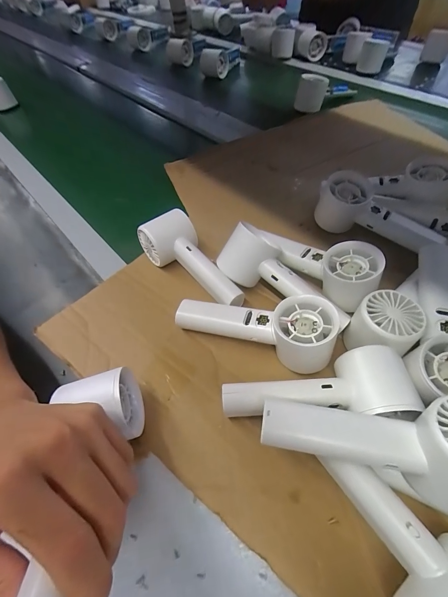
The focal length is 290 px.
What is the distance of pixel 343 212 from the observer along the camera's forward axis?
0.35 meters

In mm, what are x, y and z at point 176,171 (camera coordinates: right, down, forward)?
(-84, -226, 507)

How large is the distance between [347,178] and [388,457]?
1.016 feet

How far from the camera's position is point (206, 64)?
2.940 ft

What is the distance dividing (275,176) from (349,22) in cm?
70.7

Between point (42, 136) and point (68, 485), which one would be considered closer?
point (68, 485)

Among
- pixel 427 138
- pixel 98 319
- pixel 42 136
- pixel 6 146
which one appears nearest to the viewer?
pixel 98 319

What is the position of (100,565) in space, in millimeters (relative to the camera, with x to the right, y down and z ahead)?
(-58, 126, 135)

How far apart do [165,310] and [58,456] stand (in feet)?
0.66

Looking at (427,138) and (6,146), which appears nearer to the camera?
(427,138)

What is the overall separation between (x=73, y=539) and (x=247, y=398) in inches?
5.53

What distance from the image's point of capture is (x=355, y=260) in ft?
0.99

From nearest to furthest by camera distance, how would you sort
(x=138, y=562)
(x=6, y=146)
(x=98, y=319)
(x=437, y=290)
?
(x=138, y=562), (x=437, y=290), (x=98, y=319), (x=6, y=146)

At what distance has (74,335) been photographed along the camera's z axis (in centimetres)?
31.0

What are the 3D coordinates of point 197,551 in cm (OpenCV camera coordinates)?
(-1.9, 18.5, 20.9)

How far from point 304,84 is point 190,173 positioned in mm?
323

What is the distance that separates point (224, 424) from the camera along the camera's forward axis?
0.25 meters

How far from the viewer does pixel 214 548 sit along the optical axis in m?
0.21

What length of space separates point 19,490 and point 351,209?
37.9 cm

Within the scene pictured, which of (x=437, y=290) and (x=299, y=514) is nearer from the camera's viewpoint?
(x=299, y=514)

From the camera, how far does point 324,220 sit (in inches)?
14.84

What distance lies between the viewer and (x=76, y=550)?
12.6 centimetres

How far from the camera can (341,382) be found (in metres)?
0.24
